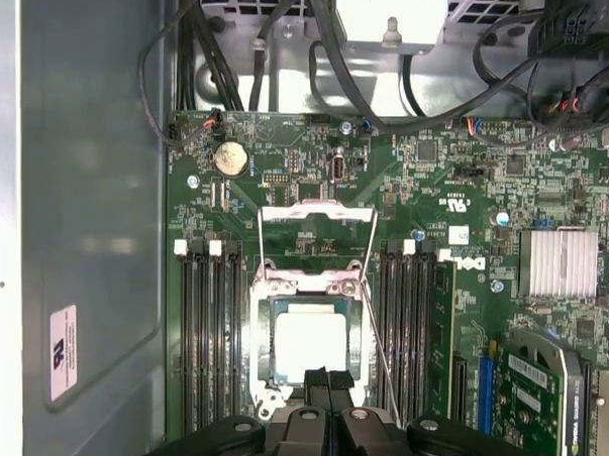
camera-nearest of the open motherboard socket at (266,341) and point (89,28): point (89,28)
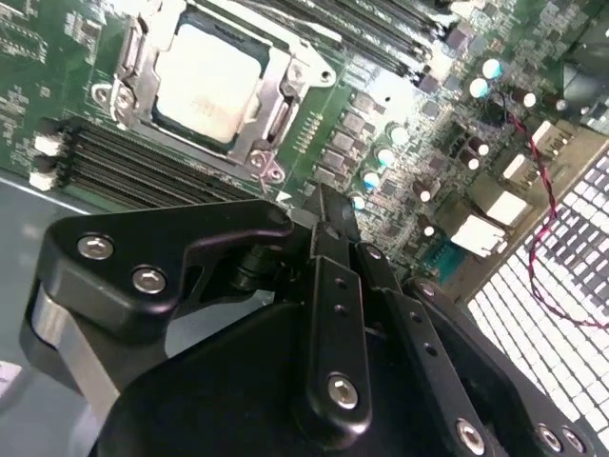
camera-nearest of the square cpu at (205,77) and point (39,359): point (39,359)
